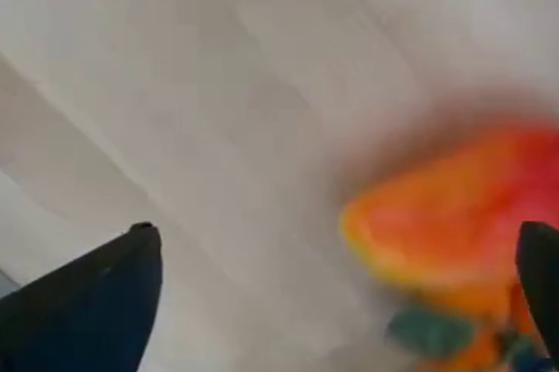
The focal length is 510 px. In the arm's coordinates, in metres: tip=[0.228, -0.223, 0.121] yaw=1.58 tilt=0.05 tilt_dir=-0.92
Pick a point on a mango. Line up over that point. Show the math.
Mango: pixel (483, 215)
Spot straight below the gripper: (329, 93)
Error right in the picture ~ 0.068 m
Error up in the picture ~ -0.045 m
Picture right, in the arm's axes = (cos(yaw), sin(yaw)) = (cos(1.58), sin(1.58)) = (-0.009, 1.000)
Picture up, in the arm's axes = (-sin(yaw), cos(yaw)) = (-1.000, -0.009)
Move = error right * picture right + error up * picture up = 0.068 * (-0.009, 1.000) + (-0.045) * (-1.000, -0.009) = (0.044, 0.068) m
Target = tip + move = (0.228, -0.223) + (0.044, 0.068) = (0.272, -0.155) m
Length of the move = sqrt(0.044**2 + 0.068**2) = 0.081 m
Lined up before moving (within 0.02 m)? 0.081 >= 0.02, so no
